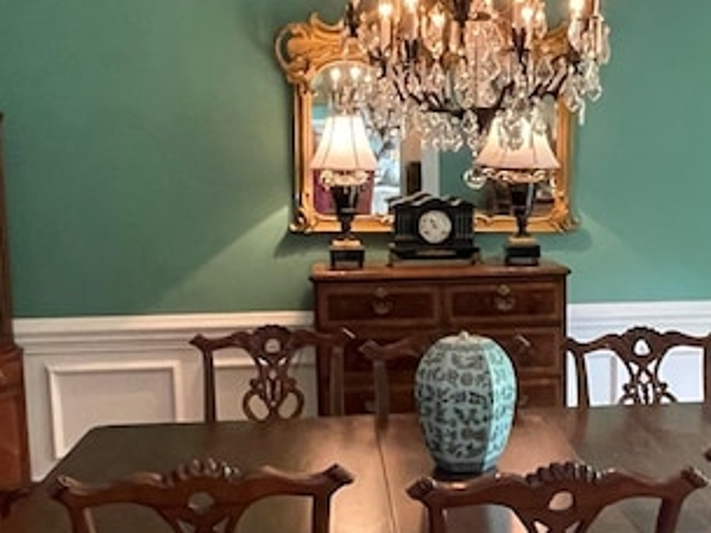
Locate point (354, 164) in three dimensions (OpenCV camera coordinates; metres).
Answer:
(0.00, -0.39, 4.12)

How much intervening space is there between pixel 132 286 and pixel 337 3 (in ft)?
4.88

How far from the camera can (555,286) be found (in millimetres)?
4169

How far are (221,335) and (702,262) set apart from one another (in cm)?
217

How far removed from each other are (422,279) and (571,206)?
2.81 ft

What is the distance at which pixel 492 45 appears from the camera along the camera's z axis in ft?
8.67

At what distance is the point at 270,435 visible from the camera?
299 centimetres

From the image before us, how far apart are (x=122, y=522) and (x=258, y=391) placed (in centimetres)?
117

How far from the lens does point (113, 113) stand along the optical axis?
14.9ft

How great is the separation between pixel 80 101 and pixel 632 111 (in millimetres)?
2355

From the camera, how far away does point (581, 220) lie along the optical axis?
15.0 feet

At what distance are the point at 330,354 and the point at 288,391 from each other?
0.66 feet

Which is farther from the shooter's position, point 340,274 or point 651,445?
point 340,274

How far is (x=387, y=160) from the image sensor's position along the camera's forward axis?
4498mm

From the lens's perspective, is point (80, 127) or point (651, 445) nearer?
point (651, 445)

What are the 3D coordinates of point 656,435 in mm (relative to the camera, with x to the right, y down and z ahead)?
(840, 474, 2839)

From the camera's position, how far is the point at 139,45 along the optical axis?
450 centimetres

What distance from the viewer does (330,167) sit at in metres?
4.13

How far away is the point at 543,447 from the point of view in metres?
2.76

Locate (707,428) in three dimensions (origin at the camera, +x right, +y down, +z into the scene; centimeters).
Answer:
(101, 47, 290)

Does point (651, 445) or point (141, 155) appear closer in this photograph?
point (651, 445)
